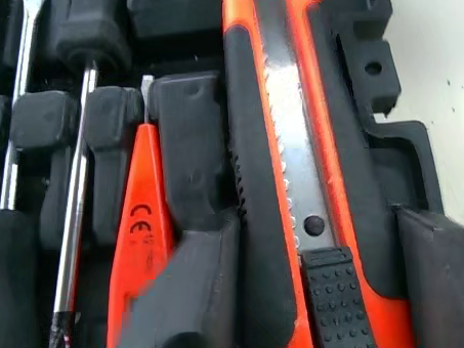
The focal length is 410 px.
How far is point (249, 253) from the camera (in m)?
0.095
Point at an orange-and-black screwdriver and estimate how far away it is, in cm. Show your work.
Location: (145, 238)
Edge pixels: (122, 217), (170, 224)
Size in the image = sqrt((170 - 122)**2 + (224 - 217)**2) = 49 px
True size ~ 1.3 cm
Depth = focal length * true size / size in the image = 410 * 1.3 / 49 = 10.9 cm
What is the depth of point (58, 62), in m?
0.135
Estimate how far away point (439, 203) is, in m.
0.099
